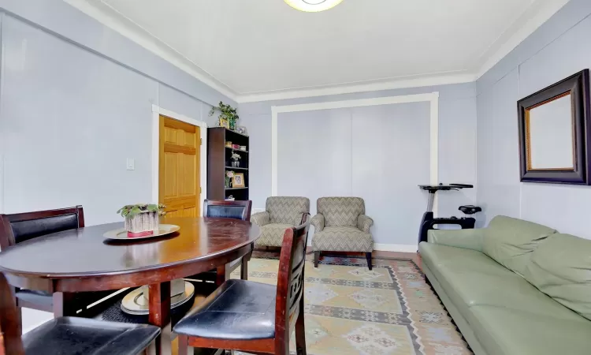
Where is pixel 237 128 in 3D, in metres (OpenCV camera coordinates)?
(-1.02, -0.87, 4.50)

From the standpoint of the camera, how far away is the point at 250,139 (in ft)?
15.2

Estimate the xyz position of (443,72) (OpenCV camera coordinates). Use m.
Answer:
(2.10, -1.48, 3.61)

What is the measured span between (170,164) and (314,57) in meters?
2.26

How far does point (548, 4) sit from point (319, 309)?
3.26m

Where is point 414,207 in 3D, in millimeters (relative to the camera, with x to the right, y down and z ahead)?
(1817, 462, 3873)

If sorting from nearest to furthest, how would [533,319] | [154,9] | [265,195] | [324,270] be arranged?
[533,319], [154,9], [324,270], [265,195]

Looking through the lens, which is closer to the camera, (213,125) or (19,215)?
(19,215)

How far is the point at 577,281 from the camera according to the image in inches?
56.2

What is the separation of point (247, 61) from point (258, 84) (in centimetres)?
77

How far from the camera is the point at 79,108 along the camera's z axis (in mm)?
2197

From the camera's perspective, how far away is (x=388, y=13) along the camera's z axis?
2.30 meters

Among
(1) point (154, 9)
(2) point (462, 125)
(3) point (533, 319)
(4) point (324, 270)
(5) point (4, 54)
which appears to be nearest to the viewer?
(3) point (533, 319)

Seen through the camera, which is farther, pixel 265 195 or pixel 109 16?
pixel 265 195

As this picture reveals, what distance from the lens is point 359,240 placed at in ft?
10.5

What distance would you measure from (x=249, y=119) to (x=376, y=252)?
312cm

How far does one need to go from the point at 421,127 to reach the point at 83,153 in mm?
4144

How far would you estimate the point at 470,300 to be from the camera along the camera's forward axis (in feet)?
5.07

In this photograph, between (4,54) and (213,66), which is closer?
(4,54)

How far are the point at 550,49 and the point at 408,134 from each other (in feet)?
6.07

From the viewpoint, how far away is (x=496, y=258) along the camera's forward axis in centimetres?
222

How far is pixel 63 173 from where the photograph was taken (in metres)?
2.08

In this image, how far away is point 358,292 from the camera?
8.28 ft
